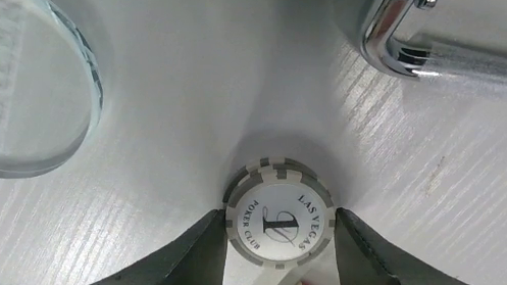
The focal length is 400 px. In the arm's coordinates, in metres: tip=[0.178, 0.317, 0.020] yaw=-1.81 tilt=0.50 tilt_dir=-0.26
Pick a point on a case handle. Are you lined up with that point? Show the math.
Case handle: pixel (400, 7)
Spot straight below the gripper: (279, 218)
Error right in the image ≈ 0.030 m
Error up in the image ≈ 0.072 m
Image right, in the arm's axes = (cos(yaw), sin(yaw)) = (cos(-1.81), sin(-1.81)) = (-0.237, -0.972)
Image up, in the arm's axes = (-sin(yaw), cos(yaw)) = (0.972, -0.237)
Move = error right · image right + error up · image up = 0.030 · (-0.237, -0.972) + 0.072 · (0.972, -0.237) = (0.063, -0.046) m
Target = tip + move = (0.178, 0.317) + (0.063, -0.046) = (0.241, 0.271) m
Length of the move = √(0.063² + (-0.046)²) = 0.078 m
Lined up (within 0.02 m)? 0.078 ≥ 0.02, so no
